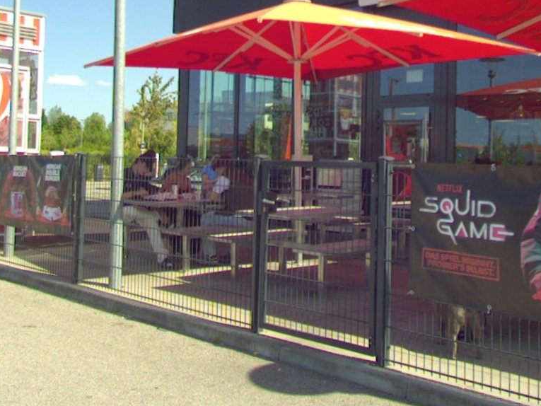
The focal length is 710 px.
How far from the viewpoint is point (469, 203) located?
4067 millimetres

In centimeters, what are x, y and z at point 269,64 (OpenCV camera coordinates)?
(-2, -197, 1018)

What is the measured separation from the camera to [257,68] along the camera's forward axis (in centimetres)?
1029

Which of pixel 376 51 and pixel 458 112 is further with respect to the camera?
pixel 458 112

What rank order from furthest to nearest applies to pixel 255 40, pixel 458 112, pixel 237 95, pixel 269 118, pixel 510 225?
pixel 269 118, pixel 237 95, pixel 458 112, pixel 255 40, pixel 510 225

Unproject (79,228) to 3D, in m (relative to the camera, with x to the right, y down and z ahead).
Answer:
(-1.91, 0.24, 7.00)

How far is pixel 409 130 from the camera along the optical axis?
61.0 ft

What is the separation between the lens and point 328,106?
744 inches

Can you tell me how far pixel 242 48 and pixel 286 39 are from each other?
598mm

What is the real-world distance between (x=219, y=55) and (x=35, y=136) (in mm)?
4333

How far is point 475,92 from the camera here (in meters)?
13.9

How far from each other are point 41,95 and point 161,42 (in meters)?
5.68

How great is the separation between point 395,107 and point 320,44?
4.44 m

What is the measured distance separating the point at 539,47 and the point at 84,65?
5.41 metres

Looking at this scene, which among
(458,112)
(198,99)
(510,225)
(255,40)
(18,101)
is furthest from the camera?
(198,99)

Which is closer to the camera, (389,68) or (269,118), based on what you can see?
(389,68)

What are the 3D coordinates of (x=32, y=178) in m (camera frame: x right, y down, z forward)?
(-2.56, -0.25, 7.44)

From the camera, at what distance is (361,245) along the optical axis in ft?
34.5

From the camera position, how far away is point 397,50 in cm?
926

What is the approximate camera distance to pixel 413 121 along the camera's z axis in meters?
18.4

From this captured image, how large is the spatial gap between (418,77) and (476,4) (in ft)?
20.3

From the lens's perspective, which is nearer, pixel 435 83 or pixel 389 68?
pixel 389 68

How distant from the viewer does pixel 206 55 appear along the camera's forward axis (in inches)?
373
